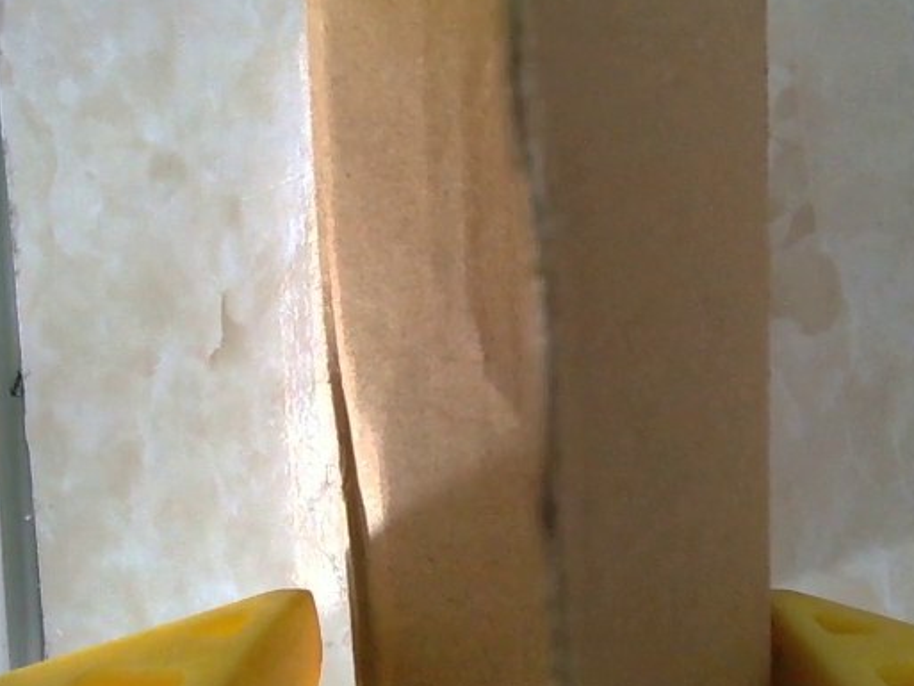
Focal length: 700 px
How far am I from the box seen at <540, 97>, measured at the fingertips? 2.6 in.
